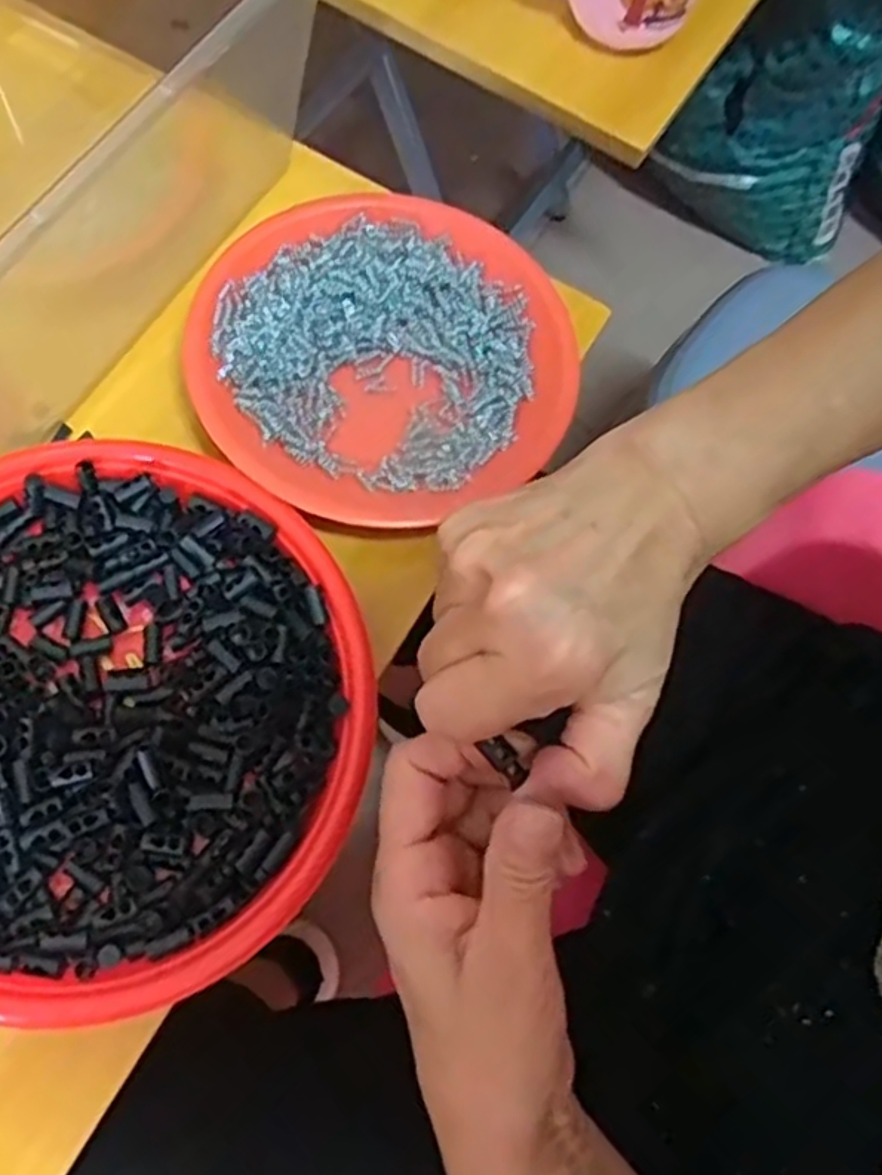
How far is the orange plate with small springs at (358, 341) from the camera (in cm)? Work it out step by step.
Edges: (181, 361), (580, 361)
Actual size ≈ 20.7 cm
Apparent size = 580 - 181 = 399 px
Focal length ≈ 880 px
Depth = focal length * actual size / apparent size = 880 * 20.7 / 399 = 45.7 cm
